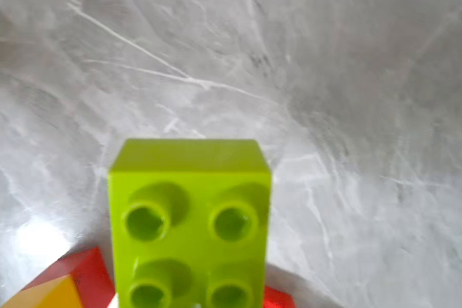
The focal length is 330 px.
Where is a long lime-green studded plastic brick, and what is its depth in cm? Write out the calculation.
Position in the image: (189, 189)
Edge pixels: (116, 285), (263, 285)
Size in the image = 263 − 116 = 147 px
Actual size ≈ 3.2 cm
Distance from the camera = focal length × actual size / size in the image = 330 × 3.2 / 147 = 7.2 cm
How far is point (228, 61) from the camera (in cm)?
19.2
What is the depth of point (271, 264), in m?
0.197
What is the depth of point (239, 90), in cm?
19.2
